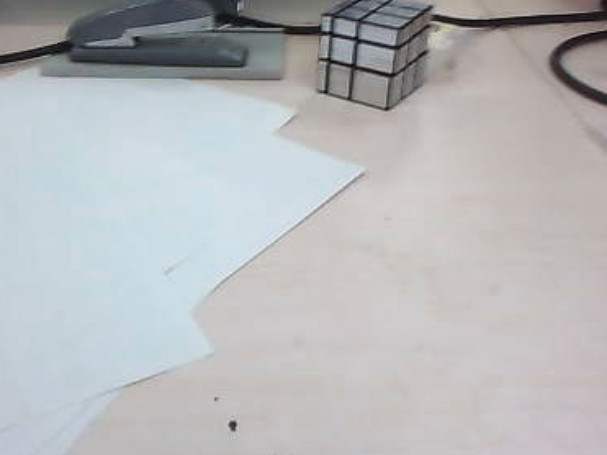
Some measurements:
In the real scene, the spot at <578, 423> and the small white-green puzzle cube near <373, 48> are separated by 28.2 centimetres, point to point.
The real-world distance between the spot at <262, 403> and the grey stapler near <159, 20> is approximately 35.1 centimetres.
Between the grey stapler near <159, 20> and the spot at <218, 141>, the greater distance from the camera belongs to the grey stapler near <159, 20>.
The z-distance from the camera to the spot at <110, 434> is 27.4 centimetres.
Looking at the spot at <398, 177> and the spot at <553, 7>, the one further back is the spot at <553, 7>.
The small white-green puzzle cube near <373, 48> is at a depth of 49.1 centimetres.
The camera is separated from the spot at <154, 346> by 31.2 centimetres.
